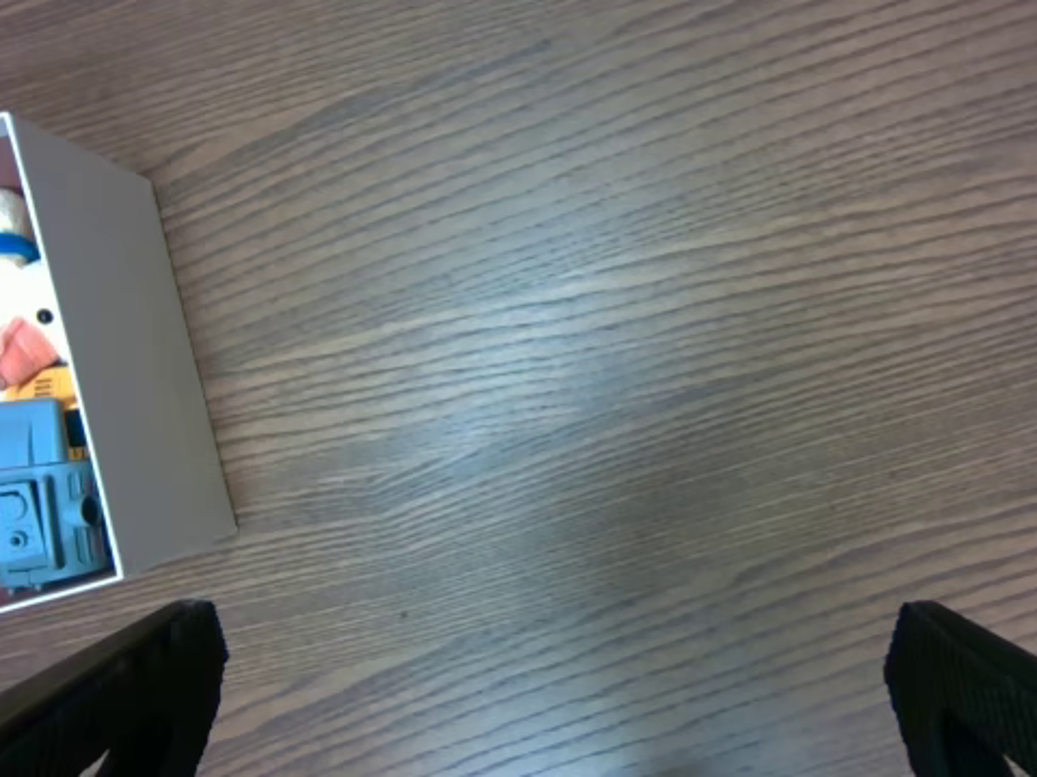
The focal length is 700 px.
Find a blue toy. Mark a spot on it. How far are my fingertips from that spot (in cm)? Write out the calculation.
Where the fingertips would meet: pixel (543, 643), depth ≈ 9.5 cm
Blue toy: pixel (39, 527), depth ≈ 29.2 cm
Forward = object depth − fingertip depth = 29.2 − 9.5 = 19.7 cm
Right of the fingertips ≈ -21.2 cm
Down from the fingertips ≈ 2.5 cm
Total distance = √(forward² + right² + down²) = √(19.7² + (-21.2)² + 2.5²) = 29.0 cm
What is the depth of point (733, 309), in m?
0.349
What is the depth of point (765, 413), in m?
0.348
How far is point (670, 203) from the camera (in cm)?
35.1
